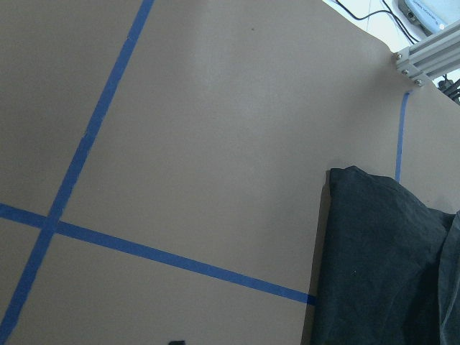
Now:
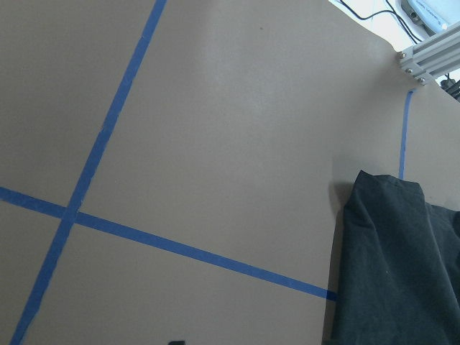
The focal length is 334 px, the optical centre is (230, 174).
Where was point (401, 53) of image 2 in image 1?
[397, 54]
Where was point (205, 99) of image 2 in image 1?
[194, 102]
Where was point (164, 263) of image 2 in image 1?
[150, 273]
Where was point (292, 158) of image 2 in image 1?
[284, 162]
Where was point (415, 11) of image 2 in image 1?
[412, 11]
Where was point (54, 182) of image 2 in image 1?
[34, 190]
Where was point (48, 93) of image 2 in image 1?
[28, 97]
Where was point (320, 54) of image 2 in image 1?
[313, 56]
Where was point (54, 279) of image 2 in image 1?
[34, 292]
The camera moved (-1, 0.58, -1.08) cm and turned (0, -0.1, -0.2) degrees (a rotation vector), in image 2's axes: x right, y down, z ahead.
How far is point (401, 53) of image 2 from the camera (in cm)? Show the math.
Same point in image 1: (397, 54)
Lens distortion: small
Corrected for the turn = (397, 54) rotated by (0, 0.1, 0.2) degrees = (398, 54)
Disparity in x = 398 - 401 = -3 px, too small to triangulate
Depth by eye ≈ 54.1 cm
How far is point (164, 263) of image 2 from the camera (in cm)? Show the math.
Same point in image 1: (150, 273)
Lens distortion: small
Corrected for the turn = (150, 273) rotated by (0, 0.1, 0.2) degrees = (150, 273)
Disparity in x = 150 - 164 = -14 px
Pixels from centre = 150 - 230 = -80 px
Depth = (focal length · move right - pixels from centre · move ahead) / disparity = (334 · (-1) - (-80) · (-1.08)) / (-14) = (-334 - 86.4) / (-14) = -420.4 / (-14) = 30.0 cm
